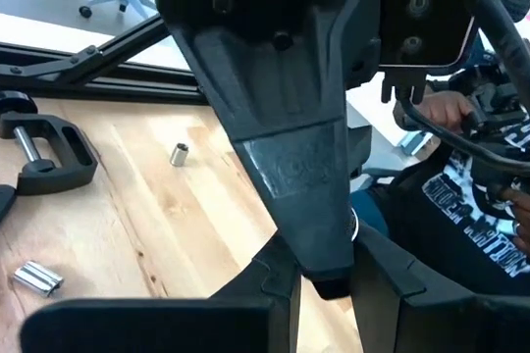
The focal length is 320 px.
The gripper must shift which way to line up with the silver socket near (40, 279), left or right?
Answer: left
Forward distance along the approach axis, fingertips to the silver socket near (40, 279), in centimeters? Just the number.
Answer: 9.1
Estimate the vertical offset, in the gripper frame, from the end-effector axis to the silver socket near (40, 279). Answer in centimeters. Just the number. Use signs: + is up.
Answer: -9.1
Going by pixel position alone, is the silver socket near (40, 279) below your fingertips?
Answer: yes
